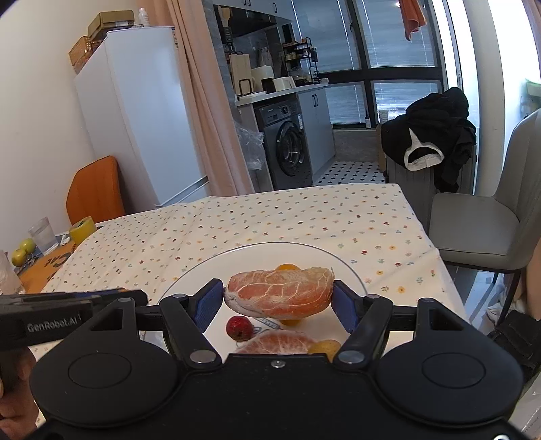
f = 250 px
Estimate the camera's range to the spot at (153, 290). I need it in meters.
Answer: 0.31 meters.
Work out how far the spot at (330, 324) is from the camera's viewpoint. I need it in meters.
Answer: 0.21 meters.
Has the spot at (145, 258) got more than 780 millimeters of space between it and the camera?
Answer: No.
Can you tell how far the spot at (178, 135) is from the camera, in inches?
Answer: 43 inches.
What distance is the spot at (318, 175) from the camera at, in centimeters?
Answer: 237 centimeters.
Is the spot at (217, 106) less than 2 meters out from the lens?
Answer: Yes.
